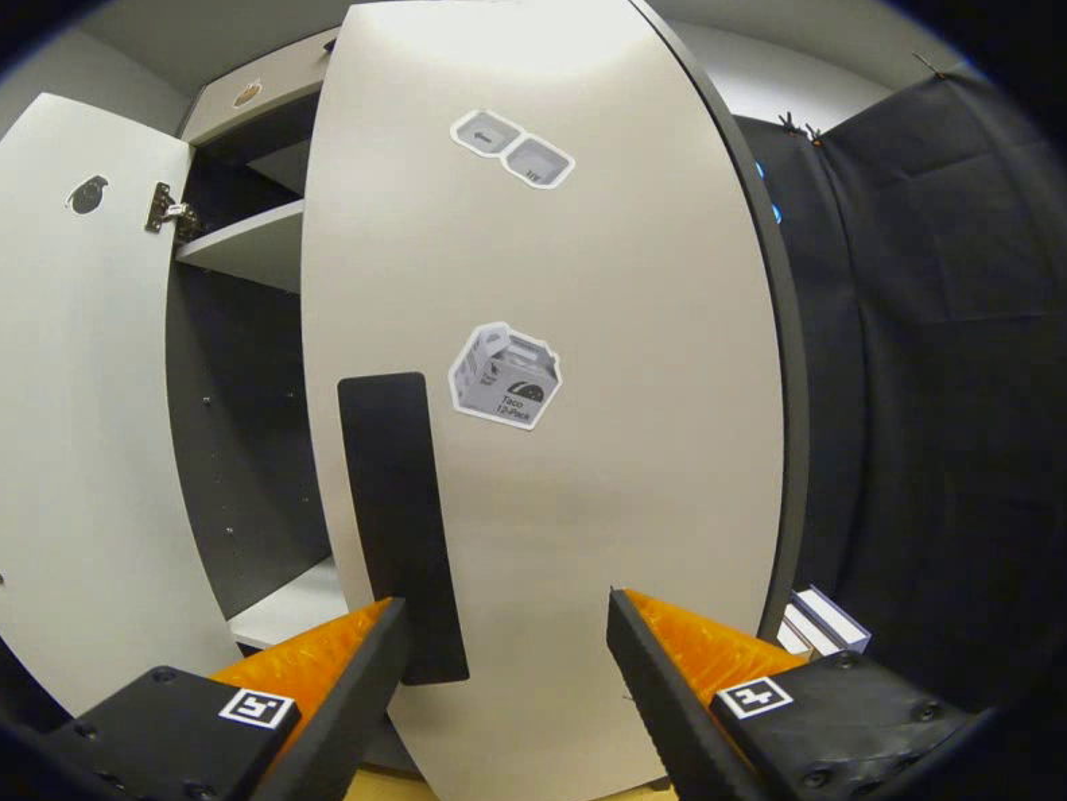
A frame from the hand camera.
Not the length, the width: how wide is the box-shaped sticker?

0.051 metres.

